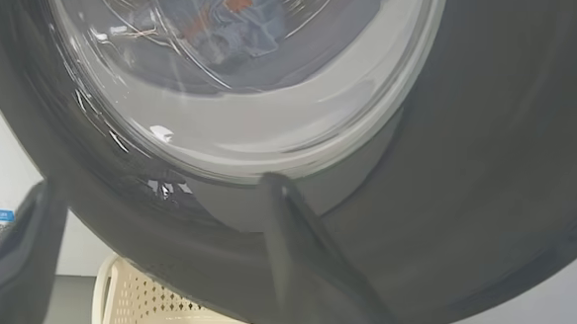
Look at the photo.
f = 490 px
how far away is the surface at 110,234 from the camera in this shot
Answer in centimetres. 40 cm
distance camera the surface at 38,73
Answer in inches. 16 in
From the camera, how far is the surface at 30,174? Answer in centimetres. 51 cm
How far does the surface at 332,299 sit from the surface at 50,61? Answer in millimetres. 411 mm
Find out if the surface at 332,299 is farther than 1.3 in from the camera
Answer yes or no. Yes
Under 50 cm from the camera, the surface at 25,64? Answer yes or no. Yes
